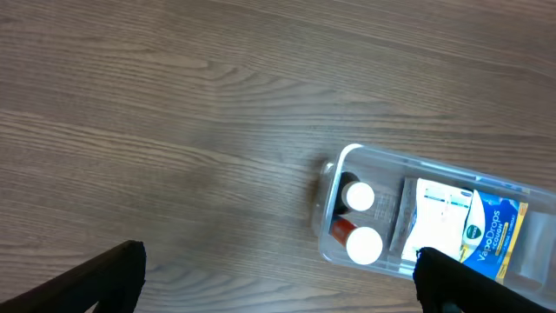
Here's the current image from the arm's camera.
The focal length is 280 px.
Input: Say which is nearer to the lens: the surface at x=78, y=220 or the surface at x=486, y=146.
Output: the surface at x=78, y=220
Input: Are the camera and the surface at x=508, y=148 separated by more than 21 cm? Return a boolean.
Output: true
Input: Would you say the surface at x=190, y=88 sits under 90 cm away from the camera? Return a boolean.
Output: true
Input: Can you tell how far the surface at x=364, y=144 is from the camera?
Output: about 41.2 cm
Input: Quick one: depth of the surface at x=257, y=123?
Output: about 39.5 cm
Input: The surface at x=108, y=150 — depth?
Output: about 37.2 cm
